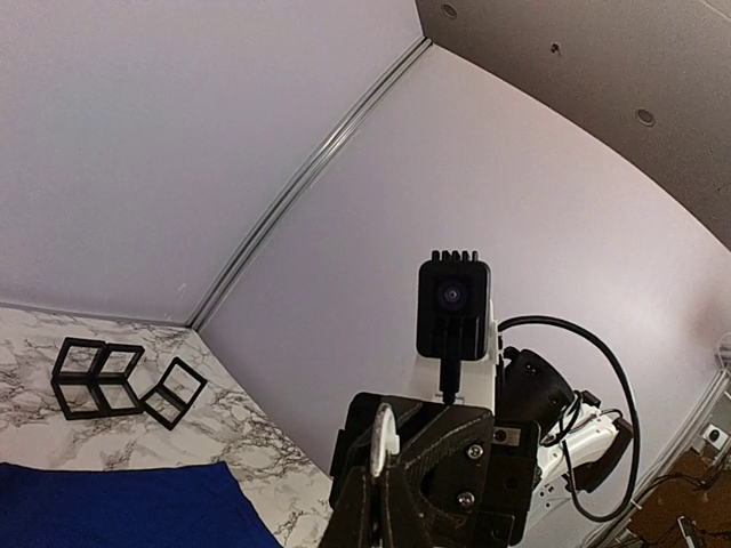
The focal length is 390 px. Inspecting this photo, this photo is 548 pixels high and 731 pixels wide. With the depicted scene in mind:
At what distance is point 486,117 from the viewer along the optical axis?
2.628ft

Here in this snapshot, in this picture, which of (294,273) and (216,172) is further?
(294,273)

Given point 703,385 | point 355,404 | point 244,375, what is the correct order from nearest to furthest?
point 355,404, point 703,385, point 244,375

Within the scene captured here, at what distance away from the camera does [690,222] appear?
0.634 meters

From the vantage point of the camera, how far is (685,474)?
533mm

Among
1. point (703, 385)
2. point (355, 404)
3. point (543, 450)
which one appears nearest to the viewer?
point (355, 404)

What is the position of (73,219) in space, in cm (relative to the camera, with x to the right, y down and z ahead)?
(-47.8, -9.8, 48.2)

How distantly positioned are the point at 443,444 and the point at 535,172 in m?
0.764

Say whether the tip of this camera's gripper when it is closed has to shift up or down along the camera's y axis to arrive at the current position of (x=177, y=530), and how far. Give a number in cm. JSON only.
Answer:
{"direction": "down", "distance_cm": 24.9}

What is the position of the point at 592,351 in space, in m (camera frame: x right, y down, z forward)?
(0.432, 0.138, 0.668)

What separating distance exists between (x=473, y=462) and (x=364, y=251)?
0.697 m

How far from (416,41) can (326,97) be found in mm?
318

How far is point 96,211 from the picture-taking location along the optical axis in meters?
0.511

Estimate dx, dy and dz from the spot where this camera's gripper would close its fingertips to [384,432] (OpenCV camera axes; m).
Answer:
(0.002, -0.014, 0.003)

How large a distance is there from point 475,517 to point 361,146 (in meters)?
0.850

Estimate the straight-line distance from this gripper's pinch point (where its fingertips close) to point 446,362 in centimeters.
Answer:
10.6

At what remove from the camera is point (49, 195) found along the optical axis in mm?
422

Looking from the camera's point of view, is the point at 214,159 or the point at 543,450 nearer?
the point at 543,450

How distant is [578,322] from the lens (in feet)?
2.255

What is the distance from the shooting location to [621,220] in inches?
27.05

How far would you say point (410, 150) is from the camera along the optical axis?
840mm

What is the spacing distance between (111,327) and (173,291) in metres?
0.189

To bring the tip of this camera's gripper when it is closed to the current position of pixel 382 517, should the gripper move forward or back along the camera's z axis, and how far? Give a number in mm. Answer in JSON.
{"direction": "back", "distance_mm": 24}

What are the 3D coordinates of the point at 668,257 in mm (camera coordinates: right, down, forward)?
(621, -50, 645)

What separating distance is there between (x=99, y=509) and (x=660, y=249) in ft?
3.359

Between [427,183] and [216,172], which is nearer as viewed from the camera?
[216,172]

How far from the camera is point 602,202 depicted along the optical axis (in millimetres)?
704
